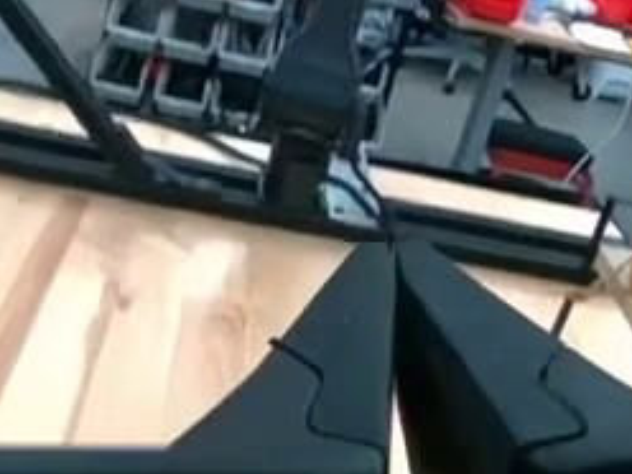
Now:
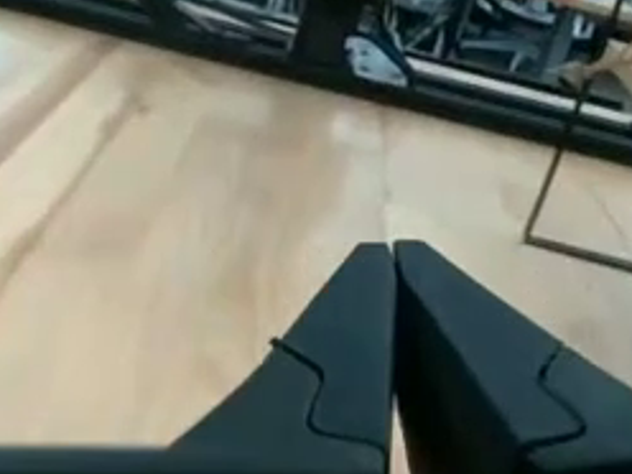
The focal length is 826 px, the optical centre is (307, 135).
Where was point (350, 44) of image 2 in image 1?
[322, 188]
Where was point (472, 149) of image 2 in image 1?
hidden
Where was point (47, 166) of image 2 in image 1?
[37, 413]
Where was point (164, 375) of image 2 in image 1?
out of view
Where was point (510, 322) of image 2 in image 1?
on the gripper
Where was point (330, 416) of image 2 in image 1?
on the gripper
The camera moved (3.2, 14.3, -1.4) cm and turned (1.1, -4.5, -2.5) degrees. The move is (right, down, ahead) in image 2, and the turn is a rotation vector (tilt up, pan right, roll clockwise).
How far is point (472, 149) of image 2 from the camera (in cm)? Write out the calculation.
Match in image 1: hidden, so can't triangulate
Depth by eye: about 71.3 cm
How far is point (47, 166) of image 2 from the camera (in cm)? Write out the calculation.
Match in image 1: (37, 413)
Lens distortion: small
With the camera's turn undone = (37, 413) rotated by (-1.1, 4.5, 2.5) degrees = (94, 414)
Shift in y = 414 - 166 = 248 px
Pixels from centre = 414 - 135 = 279 px
Depth = (focal length * move down - pixels from centre * move ahead) / shift = (826 * 14.3 - 279 * (-1.4)) / 248 = (11811.8 - (-390.6)) / 248 = 12202.4 / 248 = 49.2 cm
